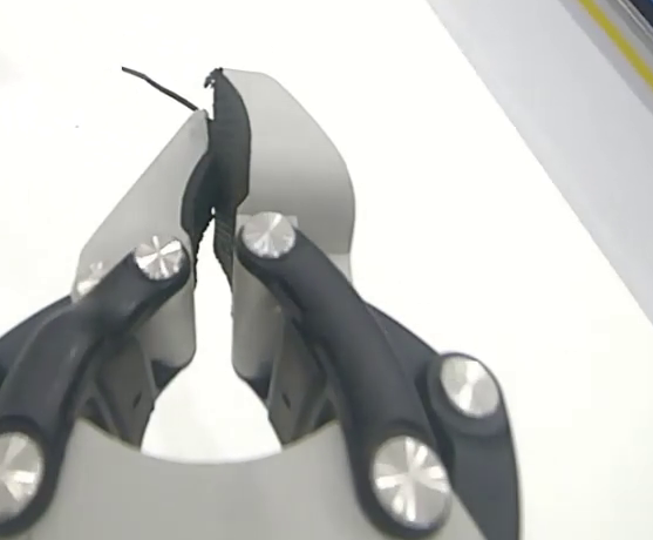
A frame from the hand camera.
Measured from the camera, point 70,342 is 7 cm away.
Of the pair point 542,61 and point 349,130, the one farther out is point 542,61.
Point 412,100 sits 46 cm from the camera.
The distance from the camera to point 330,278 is 8 cm.
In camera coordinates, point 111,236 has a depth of 9 cm.
